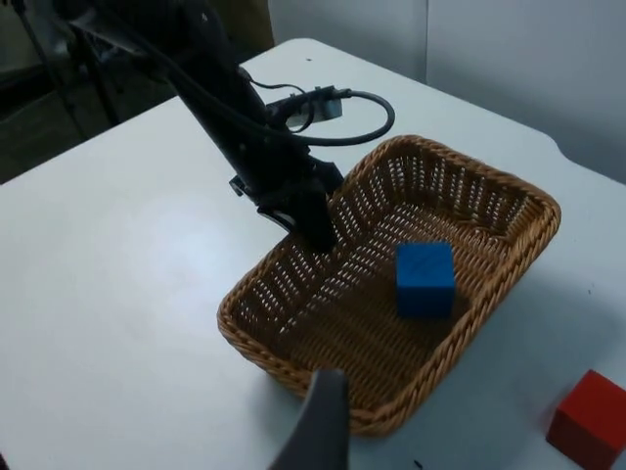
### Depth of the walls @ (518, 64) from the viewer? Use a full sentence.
The picture puts the walls @ (518, 64) at a depth of 31.6 inches.

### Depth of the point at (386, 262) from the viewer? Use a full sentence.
The picture puts the point at (386, 262) at a depth of 24.5 inches.

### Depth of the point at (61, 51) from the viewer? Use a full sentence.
The picture puts the point at (61, 51) at a depth of 87.3 inches.

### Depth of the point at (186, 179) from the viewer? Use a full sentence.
The picture puts the point at (186, 179) at a depth of 30.5 inches.

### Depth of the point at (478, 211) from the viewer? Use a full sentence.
The picture puts the point at (478, 211) at a depth of 24.6 inches.

